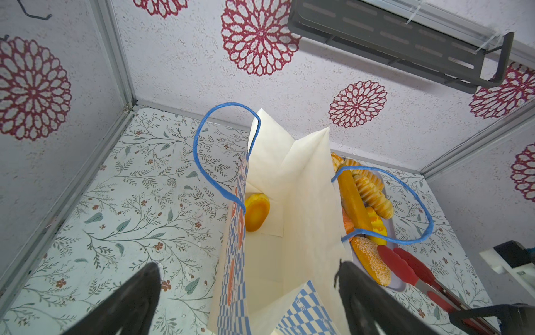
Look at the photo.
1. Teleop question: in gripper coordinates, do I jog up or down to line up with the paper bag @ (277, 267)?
Move down.
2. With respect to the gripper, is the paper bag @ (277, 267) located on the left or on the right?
For the paper bag @ (277, 267), it's right.
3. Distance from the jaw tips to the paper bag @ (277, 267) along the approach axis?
Around 23.0 centimetres forward.
